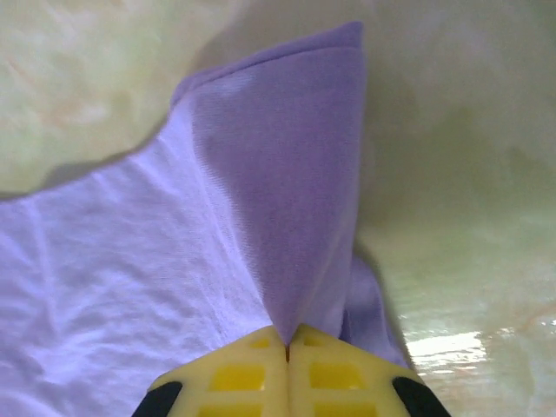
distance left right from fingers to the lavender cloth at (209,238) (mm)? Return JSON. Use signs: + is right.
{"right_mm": -32}
